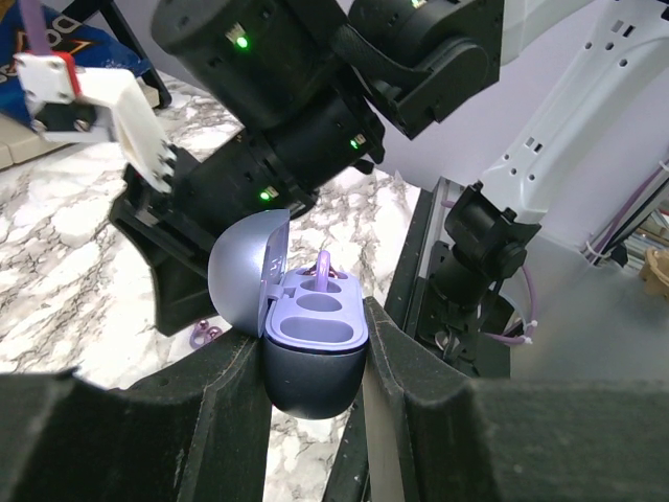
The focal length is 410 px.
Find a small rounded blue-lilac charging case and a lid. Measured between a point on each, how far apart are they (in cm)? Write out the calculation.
Small rounded blue-lilac charging case: pixel (307, 318), depth ≈ 10.3 cm
Lid: pixel (247, 258), depth ≈ 9.4 cm
Offset across the image ≈ 2.0 cm
Depth offset = 10.3 - 9.4 = 0.9 cm
Total distance = sqrt(offset across the image^2 + depth offset^2) = sqrt(2.0^2 + 0.9^2) = 2.2 cm
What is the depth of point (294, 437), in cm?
32.9
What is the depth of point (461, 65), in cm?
20.4
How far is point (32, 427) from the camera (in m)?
0.029
